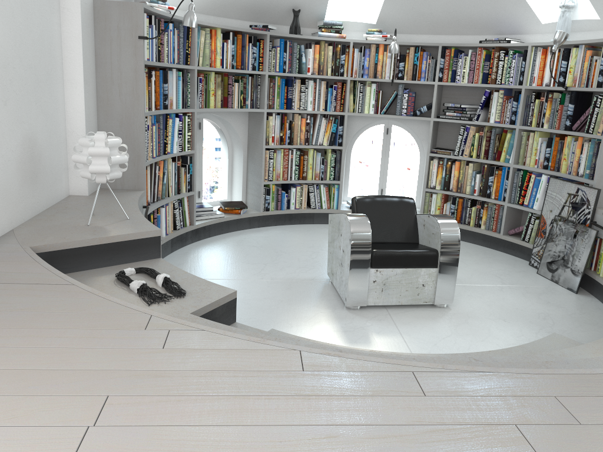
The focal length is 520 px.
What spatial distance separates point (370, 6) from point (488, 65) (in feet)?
4.73

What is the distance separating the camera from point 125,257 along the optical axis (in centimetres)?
292

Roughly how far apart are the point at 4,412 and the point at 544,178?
15.6ft

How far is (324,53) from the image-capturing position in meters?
5.60

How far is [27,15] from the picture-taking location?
116 inches

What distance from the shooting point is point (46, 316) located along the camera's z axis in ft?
6.12

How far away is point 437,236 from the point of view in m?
3.80

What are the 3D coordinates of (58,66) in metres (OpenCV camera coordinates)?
(-1.60, -0.95, 3.42)

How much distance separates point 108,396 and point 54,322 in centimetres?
54

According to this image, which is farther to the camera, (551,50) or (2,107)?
(551,50)

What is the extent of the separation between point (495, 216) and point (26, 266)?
447 centimetres

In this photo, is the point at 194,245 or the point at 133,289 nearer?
the point at 133,289

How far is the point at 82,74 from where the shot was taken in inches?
139

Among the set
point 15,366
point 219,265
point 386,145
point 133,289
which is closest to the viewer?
point 15,366

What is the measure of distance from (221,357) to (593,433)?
1.07 metres

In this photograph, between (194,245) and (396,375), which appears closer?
(396,375)

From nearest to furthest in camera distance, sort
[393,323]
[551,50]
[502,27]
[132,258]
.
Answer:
[132,258]
[393,323]
[551,50]
[502,27]

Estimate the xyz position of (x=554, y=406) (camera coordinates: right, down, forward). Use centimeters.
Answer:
(72, 56, 149)

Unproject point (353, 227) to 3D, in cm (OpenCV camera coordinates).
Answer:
(36, 12, 364)

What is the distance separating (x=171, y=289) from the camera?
2540 millimetres

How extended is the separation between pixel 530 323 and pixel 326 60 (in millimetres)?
3381

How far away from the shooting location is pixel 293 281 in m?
4.24

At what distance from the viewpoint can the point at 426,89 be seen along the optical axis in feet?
19.3
